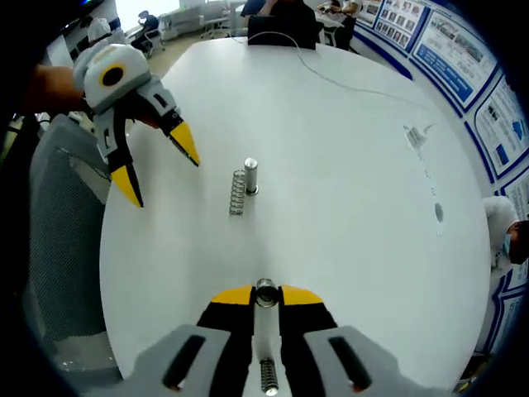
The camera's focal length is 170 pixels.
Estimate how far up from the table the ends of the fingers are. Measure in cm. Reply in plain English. I'd estimate 5 cm.
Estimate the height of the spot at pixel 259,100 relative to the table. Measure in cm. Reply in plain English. It's 0 cm up.
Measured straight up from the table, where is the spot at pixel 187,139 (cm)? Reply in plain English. Its height is 6 cm.
